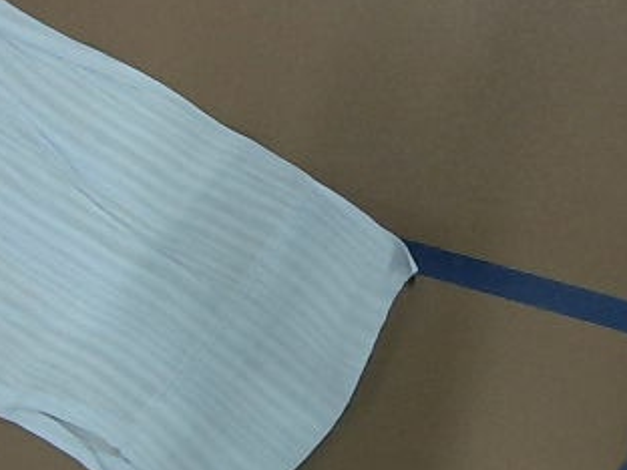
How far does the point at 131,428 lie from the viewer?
315 millimetres

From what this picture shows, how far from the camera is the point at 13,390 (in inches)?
12.75

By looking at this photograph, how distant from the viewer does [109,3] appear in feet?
1.059

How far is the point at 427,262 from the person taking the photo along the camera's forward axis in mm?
303

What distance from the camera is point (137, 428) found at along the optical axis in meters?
0.314

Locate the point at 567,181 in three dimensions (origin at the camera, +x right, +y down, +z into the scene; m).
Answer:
(0.082, -0.017, 0.294)

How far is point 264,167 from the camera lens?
0.311m

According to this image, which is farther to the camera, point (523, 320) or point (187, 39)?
point (187, 39)

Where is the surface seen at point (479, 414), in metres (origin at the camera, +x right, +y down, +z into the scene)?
(0.054, 0.058, 0.299)

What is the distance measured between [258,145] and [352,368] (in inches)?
3.15

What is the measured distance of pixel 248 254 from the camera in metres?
0.311

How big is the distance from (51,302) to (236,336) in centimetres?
6.5

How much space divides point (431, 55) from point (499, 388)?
111mm

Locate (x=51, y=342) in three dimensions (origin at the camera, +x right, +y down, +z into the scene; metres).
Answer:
(-0.088, 0.036, 0.321)

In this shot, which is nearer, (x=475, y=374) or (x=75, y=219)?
(x=475, y=374)

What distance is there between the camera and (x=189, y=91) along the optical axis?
0.318m

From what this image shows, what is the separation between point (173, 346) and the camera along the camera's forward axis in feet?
1.028

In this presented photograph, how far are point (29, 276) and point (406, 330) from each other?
13.0 cm

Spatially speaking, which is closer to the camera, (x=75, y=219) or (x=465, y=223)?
(x=465, y=223)

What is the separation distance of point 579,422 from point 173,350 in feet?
0.442

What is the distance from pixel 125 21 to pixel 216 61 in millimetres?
35
